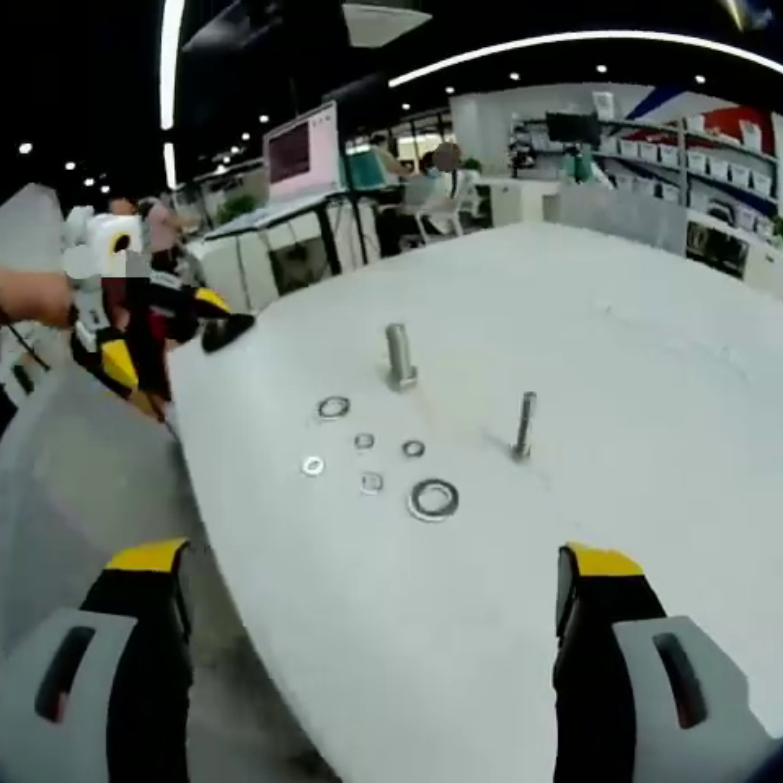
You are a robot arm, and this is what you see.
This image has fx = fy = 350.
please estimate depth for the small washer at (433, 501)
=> 23.8 cm
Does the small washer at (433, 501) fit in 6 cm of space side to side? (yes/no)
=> yes
